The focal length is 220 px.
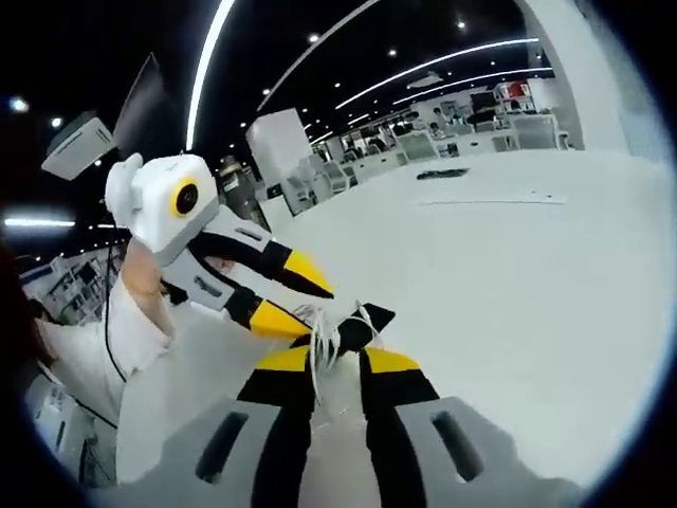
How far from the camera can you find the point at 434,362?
14.1 centimetres

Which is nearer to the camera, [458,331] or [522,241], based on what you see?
[458,331]

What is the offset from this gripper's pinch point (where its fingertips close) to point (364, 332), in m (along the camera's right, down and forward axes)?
(0.013, 0.018, 0.067)

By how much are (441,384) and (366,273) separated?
0.612ft

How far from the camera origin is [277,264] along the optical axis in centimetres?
20.3

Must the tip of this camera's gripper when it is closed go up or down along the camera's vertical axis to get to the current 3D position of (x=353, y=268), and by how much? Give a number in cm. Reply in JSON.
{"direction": "up", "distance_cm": 3.3}

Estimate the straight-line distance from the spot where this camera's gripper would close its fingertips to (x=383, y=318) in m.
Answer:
0.08

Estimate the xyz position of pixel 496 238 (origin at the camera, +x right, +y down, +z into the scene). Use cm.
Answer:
(22.9, -2.0, 26.2)

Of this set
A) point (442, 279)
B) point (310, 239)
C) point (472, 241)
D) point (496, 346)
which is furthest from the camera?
point (310, 239)

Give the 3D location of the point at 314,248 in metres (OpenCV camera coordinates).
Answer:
(-0.045, -0.009, 0.444)

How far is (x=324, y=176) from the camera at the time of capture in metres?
3.65

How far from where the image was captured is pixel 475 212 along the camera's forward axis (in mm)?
371

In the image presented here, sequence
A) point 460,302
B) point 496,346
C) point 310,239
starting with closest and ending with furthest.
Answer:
point 496,346 < point 460,302 < point 310,239

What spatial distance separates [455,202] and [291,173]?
14.451 ft

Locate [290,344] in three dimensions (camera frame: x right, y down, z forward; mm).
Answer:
(-47, 93, 208)

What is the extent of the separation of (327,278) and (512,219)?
332 millimetres

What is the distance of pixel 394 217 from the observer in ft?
1.55

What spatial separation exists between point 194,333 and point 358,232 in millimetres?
357

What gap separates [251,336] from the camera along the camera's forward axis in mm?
235

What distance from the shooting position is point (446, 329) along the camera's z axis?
16.6cm

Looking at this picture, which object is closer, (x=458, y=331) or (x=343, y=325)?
(x=458, y=331)

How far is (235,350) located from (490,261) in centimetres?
31.6

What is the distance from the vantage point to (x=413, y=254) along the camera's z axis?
302 mm

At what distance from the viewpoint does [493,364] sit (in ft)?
0.38

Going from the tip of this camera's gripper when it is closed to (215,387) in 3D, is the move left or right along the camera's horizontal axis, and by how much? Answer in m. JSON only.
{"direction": "left", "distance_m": 0.132}

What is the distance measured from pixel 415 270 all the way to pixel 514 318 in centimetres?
14.0

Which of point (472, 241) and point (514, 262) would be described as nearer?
point (514, 262)
